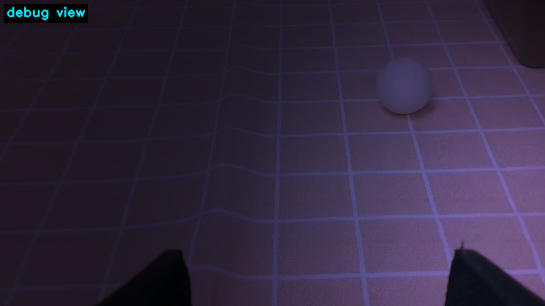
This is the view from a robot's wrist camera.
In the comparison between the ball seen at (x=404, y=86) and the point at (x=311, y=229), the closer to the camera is the point at (x=311, y=229).
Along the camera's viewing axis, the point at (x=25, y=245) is 297 mm out.
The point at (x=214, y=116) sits 375 mm from the camera.
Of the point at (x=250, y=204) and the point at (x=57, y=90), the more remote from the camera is the point at (x=57, y=90).
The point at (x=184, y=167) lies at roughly 338 mm from the camera.
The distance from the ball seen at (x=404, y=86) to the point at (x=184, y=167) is 159 mm.
